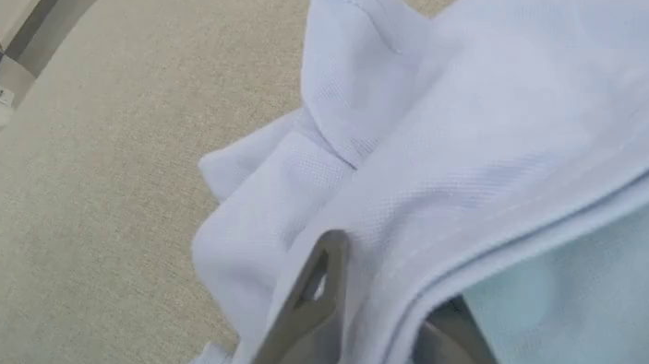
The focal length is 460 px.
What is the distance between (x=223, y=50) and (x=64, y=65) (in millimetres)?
252

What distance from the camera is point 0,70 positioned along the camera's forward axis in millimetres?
1328

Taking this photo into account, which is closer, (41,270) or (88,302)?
(88,302)

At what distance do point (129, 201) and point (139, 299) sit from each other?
0.243 feet

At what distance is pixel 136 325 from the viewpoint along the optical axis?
253 millimetres

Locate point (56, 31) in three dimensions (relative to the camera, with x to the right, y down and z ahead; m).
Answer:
(-0.920, -0.519, 1.649)

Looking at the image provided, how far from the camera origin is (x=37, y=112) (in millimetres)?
472

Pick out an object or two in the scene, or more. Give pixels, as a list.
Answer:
- garment [599, 147]

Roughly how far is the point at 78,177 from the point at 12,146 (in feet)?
0.54

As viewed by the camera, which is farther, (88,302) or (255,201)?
(88,302)

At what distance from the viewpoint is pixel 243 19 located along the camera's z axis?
13.54 inches

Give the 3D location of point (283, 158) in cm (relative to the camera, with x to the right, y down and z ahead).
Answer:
(-1.3, -0.8, 15.4)

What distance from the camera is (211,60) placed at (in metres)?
0.34

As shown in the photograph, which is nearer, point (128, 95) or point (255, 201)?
point (255, 201)

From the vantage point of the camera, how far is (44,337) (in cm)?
29.6

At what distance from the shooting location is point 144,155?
0.32m

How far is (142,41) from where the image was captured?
41.7cm

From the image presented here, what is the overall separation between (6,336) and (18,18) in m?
1.78
